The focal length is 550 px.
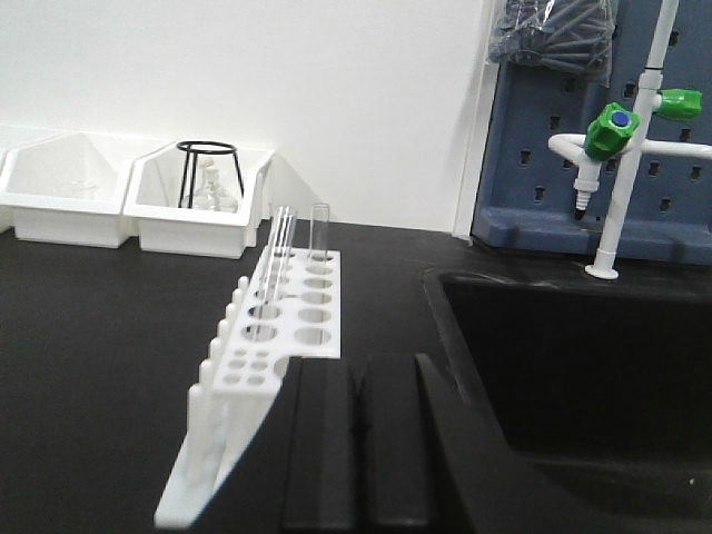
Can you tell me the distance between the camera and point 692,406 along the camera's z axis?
30.81 inches

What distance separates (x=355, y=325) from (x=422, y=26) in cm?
49.9

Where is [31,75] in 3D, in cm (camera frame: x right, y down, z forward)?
(-49.5, -26.8, 85.5)

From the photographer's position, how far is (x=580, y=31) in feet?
2.48

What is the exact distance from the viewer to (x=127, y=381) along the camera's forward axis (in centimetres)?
44.7

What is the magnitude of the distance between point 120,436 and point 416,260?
48.2cm

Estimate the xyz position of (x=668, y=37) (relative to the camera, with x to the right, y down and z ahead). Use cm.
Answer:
(38.8, -26.3, 69.0)

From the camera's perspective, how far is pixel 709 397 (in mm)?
778

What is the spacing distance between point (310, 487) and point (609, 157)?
1.900ft

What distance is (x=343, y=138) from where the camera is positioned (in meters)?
0.89

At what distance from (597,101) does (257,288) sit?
0.67 m

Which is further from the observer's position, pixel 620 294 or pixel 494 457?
pixel 620 294

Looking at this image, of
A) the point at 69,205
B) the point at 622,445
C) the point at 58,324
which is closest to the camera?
the point at 58,324

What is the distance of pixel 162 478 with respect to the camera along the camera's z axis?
0.35 meters

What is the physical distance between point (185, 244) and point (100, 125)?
0.31m

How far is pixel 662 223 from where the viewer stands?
0.90 metres

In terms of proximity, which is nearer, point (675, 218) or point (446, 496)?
point (446, 496)

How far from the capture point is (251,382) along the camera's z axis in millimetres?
305

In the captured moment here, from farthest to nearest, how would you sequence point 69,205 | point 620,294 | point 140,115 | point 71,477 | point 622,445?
point 140,115, point 622,445, point 620,294, point 69,205, point 71,477

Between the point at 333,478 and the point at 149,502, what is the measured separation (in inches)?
12.02

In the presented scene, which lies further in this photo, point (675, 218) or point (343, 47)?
point (675, 218)

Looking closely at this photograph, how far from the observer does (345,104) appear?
2.856 feet

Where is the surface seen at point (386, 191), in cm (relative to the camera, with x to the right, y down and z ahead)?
(5.3, -9.6, 91.6)
